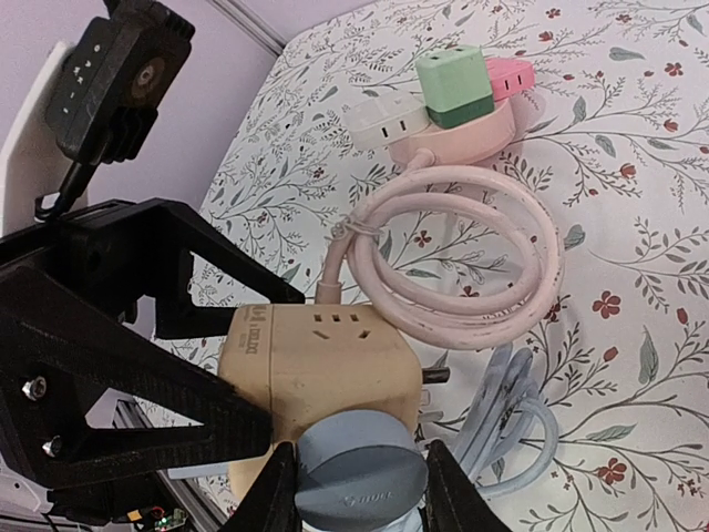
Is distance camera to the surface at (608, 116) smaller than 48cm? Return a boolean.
True
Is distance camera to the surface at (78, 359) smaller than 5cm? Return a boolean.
False
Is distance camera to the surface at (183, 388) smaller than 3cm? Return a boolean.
False
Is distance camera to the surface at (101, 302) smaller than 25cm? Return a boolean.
True
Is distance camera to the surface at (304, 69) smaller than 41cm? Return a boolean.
False
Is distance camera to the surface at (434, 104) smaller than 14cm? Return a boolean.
False
